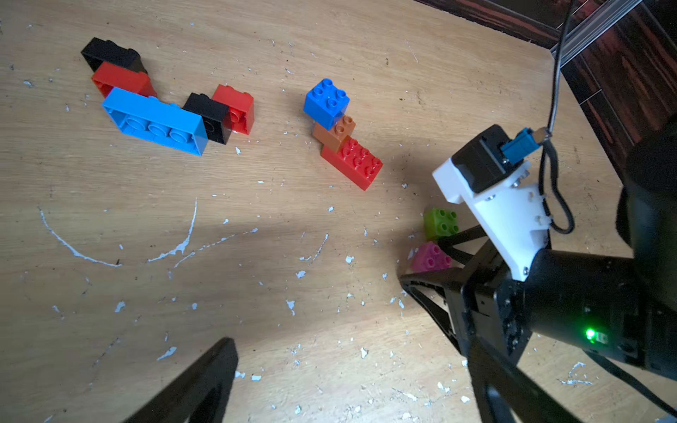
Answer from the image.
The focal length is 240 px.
the depth at the orange brick at (335, 132)?
a: 506 millimeters b: 235 millimeters
b: 235 millimeters
What gripper opening do I need for the blue brick at (325, 100)?
a: 35 millimeters b: 11 millimeters c: 19 millimeters
a: 35 millimeters
